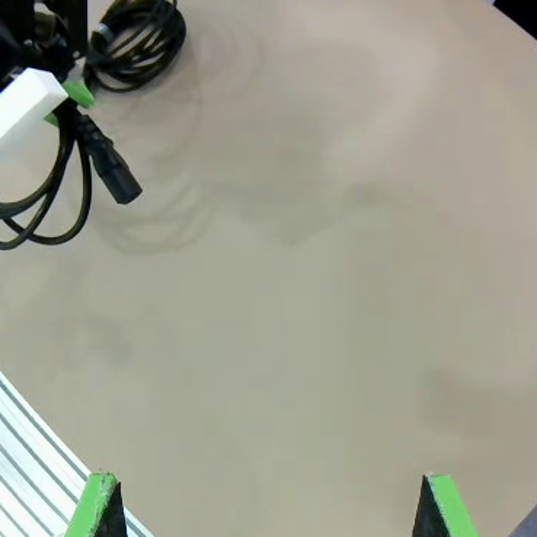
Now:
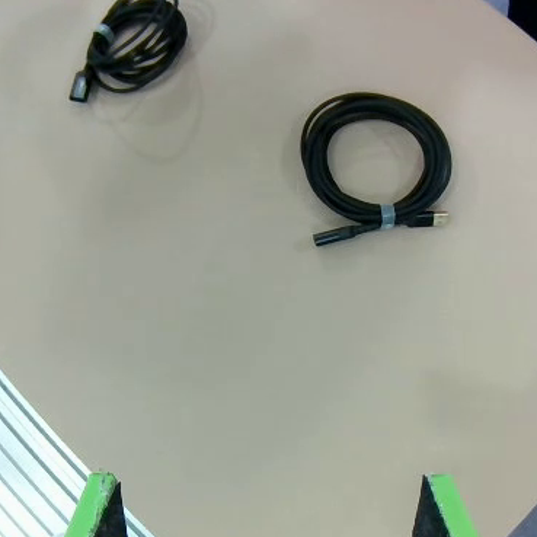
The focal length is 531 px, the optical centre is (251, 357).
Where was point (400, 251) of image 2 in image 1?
[399, 249]
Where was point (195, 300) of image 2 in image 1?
[195, 299]
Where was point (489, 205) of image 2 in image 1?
[489, 204]
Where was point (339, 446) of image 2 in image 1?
[339, 445]
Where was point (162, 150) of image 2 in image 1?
[161, 149]
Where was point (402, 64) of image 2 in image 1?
[401, 63]
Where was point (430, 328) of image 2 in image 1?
[429, 326]
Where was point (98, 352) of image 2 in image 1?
[97, 352]
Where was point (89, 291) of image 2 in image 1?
[88, 291]
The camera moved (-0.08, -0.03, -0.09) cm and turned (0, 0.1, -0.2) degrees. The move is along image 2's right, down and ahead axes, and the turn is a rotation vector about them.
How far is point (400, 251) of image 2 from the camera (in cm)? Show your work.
Match in image 1: (399, 249)
Lens distortion: too large to triangulate
Depth by eye ≈ 42.2 cm
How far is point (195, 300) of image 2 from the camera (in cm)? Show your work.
Match in image 1: (195, 299)
Lens distortion: small
Corrected for the turn = (195, 299) rotated by (0, -0.1, 0.2) degrees = (194, 299)
Parallax in x = 194 − 195 = -1 px, too small to triangulate
Depth by eye ≈ 43.8 cm
